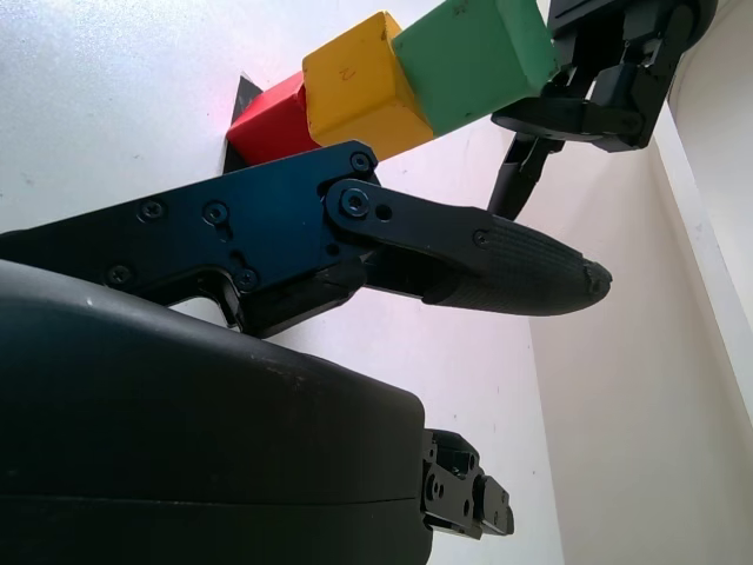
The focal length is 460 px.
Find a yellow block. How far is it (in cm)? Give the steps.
Position in the image: (359, 94)
Edge pixels: (307, 109), (405, 78)
Apparent size = √((405 − 307)² + (109 − 78)²) = 103 px
Actual size ≈ 4.7 cm
Distance from the camera = focal length × actual size / apparent size = 460 × 4.7 / 103 = 21.0 cm
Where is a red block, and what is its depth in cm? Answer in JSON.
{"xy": [271, 132], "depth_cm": 23.3}
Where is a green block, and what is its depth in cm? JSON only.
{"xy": [453, 47], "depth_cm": 18.4}
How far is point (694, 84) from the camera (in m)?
0.80
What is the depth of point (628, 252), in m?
0.62
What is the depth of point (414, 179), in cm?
46.9
